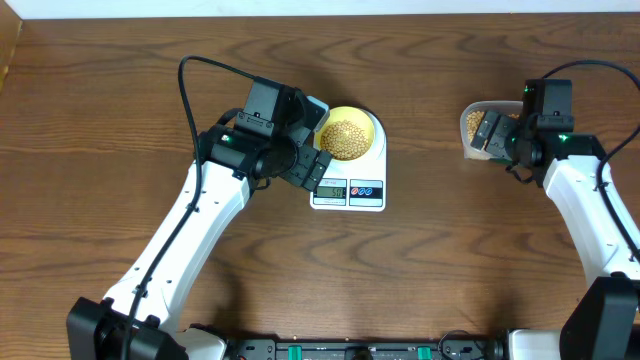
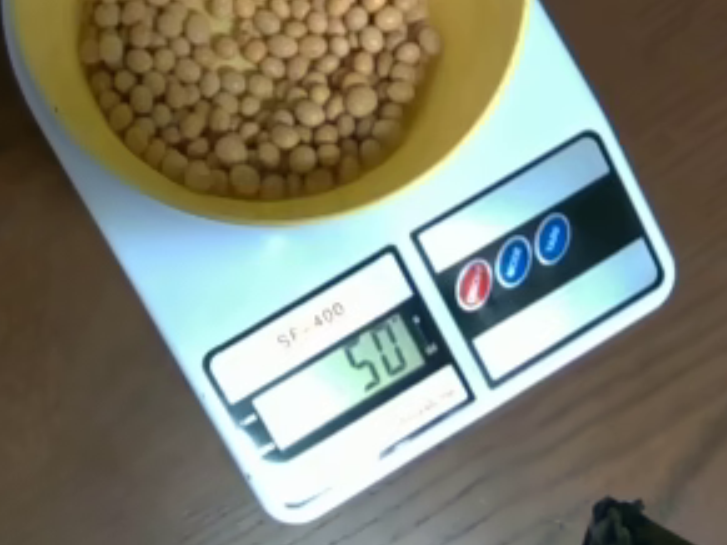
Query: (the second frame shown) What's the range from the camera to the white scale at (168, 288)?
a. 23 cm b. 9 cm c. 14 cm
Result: a
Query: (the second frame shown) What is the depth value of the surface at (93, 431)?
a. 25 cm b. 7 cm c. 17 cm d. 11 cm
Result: a
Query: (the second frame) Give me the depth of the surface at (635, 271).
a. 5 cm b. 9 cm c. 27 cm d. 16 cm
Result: c
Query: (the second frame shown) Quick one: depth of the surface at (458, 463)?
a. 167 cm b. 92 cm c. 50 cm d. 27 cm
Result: d
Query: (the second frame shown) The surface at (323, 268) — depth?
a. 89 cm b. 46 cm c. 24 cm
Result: c
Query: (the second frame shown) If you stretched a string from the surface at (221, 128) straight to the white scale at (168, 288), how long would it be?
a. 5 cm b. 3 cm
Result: a
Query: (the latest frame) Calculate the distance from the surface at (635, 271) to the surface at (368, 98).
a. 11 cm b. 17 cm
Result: a
